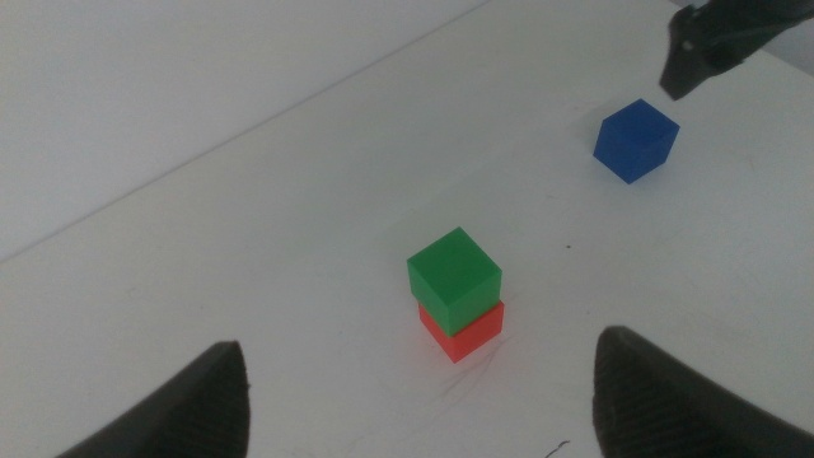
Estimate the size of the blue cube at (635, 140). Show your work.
Real span ≈ 7.1 cm
Endpoints: (607, 117), (662, 162)
Span in pixels = sqrt((662 - 607)^2 + (162 - 117)^2) = 71 px
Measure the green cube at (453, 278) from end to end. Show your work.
Real span ≈ 6.7 cm
Endpoints: (428, 246), (482, 314)
Span in pixels = sqrt((482 - 428)^2 + (314 - 246)^2) = 87 px
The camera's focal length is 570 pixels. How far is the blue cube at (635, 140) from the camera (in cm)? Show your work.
Distance = focal length * real span / span in pixels = 570 * 7.1 / 71 = 57.0 cm
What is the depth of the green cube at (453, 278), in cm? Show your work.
Distance = focal length * real span / span in pixels = 570 * 6.7 / 87 = 43.9 cm
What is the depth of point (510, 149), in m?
0.62
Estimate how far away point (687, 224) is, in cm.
53.8
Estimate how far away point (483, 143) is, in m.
0.63
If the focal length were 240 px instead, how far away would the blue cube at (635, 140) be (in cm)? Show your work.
Distance = focal length * real span / span in pixels = 240 * 7.1 / 71 = 24.0 cm
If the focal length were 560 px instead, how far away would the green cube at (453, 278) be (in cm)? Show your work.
Distance = focal length * real span / span in pixels = 560 * 6.7 / 87 = 43.1 cm
